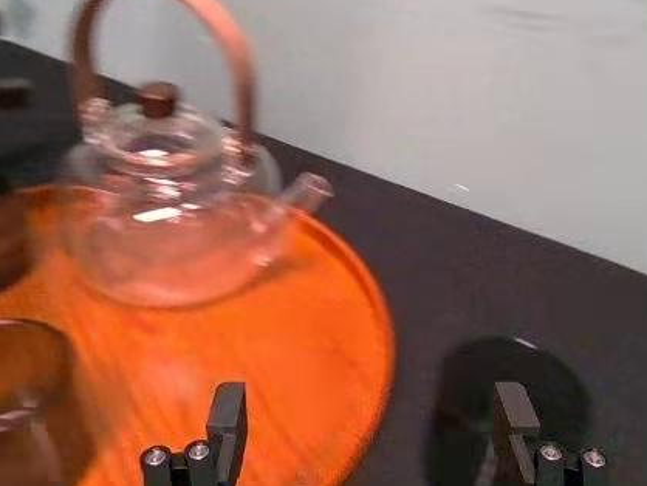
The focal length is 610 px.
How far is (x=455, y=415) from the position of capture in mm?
261

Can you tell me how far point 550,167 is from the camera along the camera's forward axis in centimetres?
46.4

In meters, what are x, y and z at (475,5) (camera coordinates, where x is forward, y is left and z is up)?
(0.443, -0.114, 0.178)

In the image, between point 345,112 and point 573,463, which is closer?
point 573,463

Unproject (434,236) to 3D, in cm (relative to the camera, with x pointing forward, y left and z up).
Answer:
(47.6, -8.7, 0.6)

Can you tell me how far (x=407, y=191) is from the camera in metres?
0.538

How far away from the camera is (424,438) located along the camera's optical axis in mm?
314

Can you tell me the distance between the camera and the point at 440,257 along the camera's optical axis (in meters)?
0.452

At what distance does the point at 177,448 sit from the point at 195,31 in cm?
46.3

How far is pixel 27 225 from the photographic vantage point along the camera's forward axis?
0.382 metres

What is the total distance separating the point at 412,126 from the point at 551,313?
0.204 m

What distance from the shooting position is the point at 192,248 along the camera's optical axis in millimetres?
355

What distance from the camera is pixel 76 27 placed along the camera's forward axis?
1.161 feet

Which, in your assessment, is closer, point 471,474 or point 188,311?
point 471,474

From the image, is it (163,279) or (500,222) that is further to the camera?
(500,222)

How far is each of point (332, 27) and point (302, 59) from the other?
0.047 meters

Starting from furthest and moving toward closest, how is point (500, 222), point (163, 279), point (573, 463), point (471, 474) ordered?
point (500, 222)
point (163, 279)
point (471, 474)
point (573, 463)

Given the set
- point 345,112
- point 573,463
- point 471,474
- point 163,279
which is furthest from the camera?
point 345,112

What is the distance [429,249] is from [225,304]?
161mm

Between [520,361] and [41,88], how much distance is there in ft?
2.083

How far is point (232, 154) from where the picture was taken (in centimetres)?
36.1

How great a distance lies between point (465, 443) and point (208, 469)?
142 millimetres

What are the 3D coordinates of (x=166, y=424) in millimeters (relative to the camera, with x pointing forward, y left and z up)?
(312, 78, -91)
